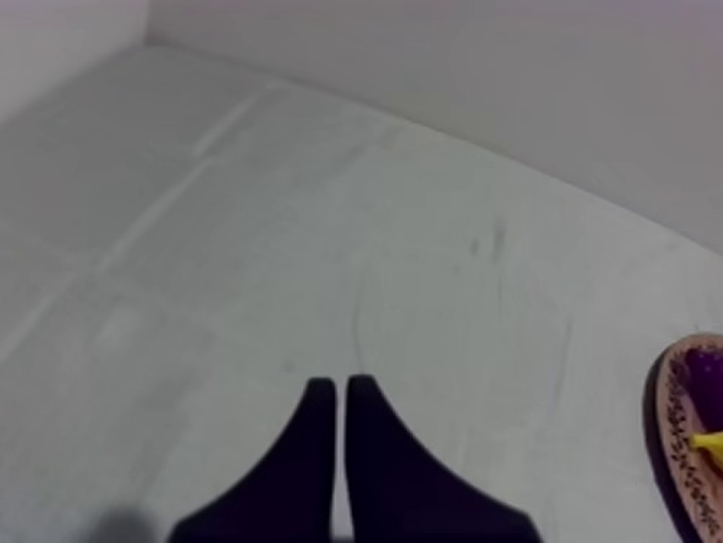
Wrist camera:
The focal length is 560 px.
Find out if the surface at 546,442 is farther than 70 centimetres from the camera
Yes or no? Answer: No.
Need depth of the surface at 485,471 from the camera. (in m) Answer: 0.329 metres.
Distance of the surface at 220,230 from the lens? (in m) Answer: 0.435 metres.
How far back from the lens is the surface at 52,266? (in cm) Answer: 36.1 centimetres.
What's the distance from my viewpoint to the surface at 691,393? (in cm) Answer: 41.2 centimetres.
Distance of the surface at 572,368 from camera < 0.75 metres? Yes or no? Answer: Yes.
